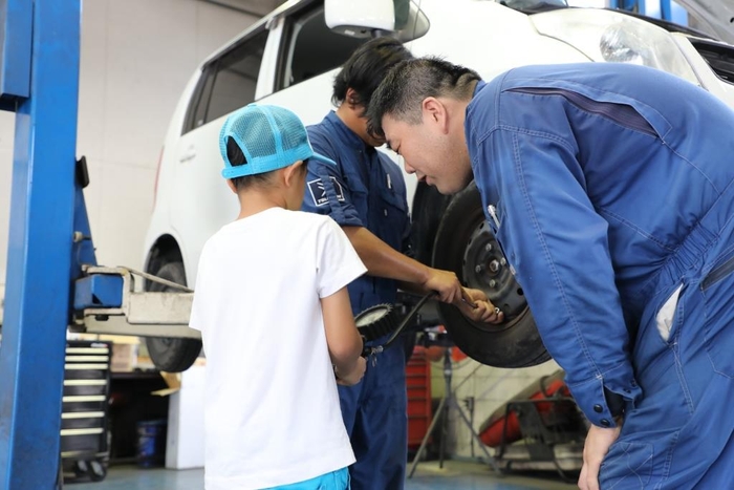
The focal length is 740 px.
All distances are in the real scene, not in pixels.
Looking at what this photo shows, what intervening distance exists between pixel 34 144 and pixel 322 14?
1.50 meters

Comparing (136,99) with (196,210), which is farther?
(136,99)

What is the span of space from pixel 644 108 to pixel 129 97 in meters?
6.77

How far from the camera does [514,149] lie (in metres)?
1.10

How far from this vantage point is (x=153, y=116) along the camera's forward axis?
7273 mm

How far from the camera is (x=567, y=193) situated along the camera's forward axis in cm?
106

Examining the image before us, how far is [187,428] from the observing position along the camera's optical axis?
571cm

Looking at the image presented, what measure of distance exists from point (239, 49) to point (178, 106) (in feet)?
2.24

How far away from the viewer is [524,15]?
84.7 inches

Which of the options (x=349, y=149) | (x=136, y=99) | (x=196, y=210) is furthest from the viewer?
(x=136, y=99)

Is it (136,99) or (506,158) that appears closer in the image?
(506,158)

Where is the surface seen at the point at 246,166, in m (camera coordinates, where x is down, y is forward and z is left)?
(-0.15, 1.36, 0.22)

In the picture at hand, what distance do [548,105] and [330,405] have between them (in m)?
0.62

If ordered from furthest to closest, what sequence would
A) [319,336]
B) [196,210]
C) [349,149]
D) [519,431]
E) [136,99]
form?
1. [136,99]
2. [519,431]
3. [196,210]
4. [349,149]
5. [319,336]

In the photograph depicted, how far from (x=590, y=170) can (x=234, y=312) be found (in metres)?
0.65

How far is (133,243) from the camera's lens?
23.0ft

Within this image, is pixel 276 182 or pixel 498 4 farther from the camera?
pixel 498 4

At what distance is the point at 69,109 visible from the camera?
1948 millimetres

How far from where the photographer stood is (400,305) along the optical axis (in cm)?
206

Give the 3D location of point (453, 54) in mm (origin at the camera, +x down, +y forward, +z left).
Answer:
(-573, 2215, -260)

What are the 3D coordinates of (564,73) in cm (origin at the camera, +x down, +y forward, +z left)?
(-27, 114, -31)

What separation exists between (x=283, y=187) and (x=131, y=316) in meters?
0.84

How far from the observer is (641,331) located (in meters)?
1.12
